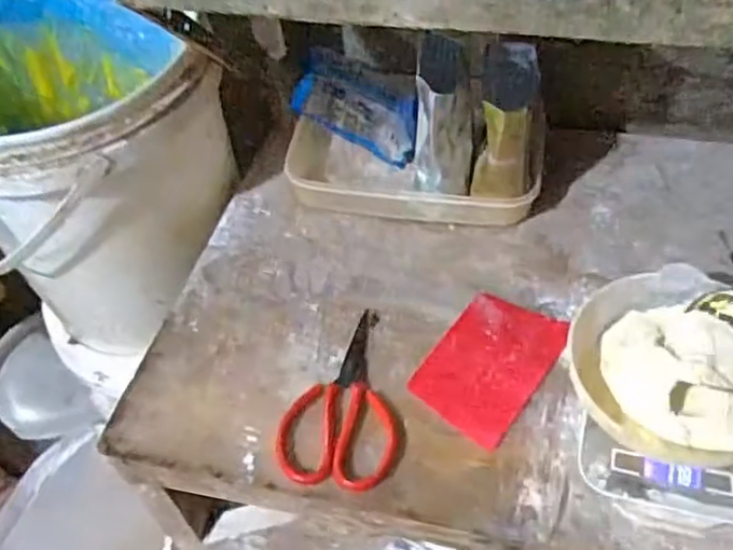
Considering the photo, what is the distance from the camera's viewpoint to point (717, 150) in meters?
0.798

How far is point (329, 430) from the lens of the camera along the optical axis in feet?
2.069

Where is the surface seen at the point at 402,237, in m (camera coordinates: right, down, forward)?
(0.038, -0.039, 0.775)

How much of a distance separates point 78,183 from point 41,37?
28.2cm

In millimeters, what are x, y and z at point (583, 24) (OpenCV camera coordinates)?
(146, -169, 490)

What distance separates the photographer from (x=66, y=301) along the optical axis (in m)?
0.888

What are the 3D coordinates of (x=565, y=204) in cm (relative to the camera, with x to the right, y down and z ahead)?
(21.4, -7.6, 78.4)

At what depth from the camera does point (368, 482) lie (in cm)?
60.1

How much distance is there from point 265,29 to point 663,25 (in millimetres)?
455

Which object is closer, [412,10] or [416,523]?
[412,10]

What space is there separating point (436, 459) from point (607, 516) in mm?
141

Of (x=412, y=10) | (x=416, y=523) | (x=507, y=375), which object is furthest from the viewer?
(x=507, y=375)

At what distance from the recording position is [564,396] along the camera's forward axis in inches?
24.95

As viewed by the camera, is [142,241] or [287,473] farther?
[142,241]

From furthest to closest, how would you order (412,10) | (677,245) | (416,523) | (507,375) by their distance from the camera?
(677,245) → (507,375) → (416,523) → (412,10)

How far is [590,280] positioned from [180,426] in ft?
1.345

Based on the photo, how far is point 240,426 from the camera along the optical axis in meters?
0.645

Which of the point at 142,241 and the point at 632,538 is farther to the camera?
the point at 142,241

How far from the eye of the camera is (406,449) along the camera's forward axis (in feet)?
2.024

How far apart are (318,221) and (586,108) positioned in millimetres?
331

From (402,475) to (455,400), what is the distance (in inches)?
3.25

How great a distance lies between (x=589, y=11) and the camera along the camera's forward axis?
0.483 meters

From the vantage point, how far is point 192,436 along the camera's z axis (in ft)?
2.116
